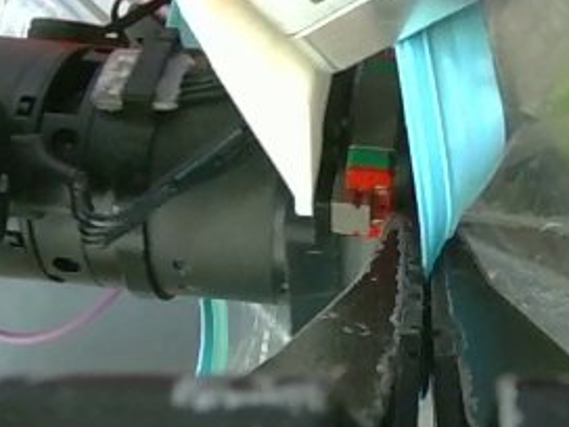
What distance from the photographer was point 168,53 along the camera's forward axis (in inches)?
7.56

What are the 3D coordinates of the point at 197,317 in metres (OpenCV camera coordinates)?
(-0.057, 0.070, 0.596)

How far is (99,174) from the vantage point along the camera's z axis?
18.5 centimetres

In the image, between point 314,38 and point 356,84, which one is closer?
point 314,38

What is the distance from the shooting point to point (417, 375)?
85 millimetres

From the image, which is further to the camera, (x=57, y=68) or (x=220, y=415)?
(x=57, y=68)

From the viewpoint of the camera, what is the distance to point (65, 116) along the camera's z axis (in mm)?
185

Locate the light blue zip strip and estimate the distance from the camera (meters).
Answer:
(446, 111), 0.123 meters

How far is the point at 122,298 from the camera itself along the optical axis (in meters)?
0.66

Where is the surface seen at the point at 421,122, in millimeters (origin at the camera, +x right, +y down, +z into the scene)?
(21, -14, 122)

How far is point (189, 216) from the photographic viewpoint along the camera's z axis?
7.23 inches

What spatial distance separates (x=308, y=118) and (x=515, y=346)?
0.06m

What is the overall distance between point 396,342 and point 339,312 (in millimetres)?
12

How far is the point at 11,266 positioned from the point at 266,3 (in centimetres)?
10.4

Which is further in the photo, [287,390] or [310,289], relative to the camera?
[310,289]

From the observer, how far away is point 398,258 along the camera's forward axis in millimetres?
120

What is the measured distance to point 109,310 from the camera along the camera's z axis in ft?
2.22

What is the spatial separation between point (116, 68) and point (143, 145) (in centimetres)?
2.0
